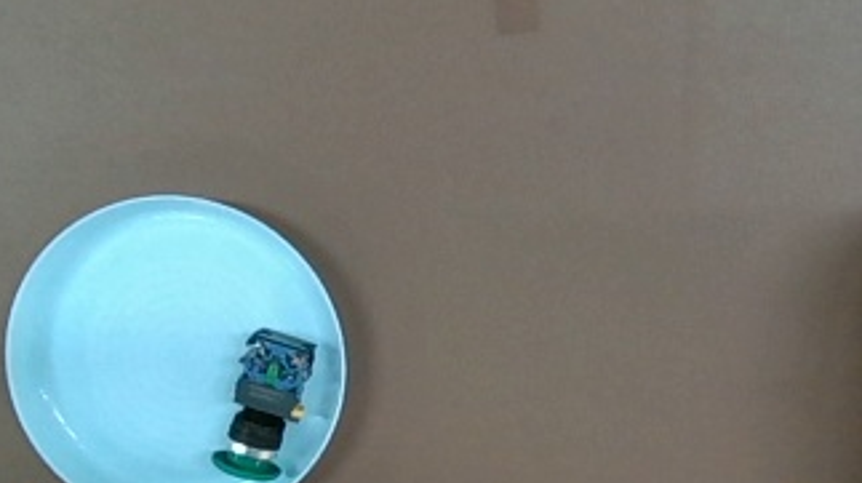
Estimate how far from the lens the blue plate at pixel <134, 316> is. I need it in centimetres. 57.5 centimetres
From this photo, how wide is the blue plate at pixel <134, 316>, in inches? 7.3 inches
